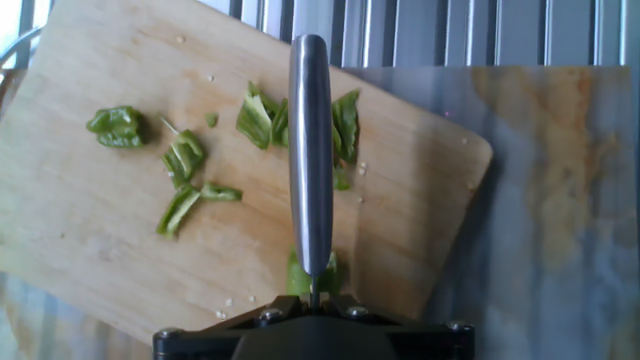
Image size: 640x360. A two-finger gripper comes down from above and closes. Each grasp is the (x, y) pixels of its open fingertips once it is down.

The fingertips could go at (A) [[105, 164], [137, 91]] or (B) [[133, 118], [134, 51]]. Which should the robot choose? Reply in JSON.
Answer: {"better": "A", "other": "finger_hits_object"}

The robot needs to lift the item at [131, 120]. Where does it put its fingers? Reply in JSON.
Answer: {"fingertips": [[119, 95], [121, 162]]}

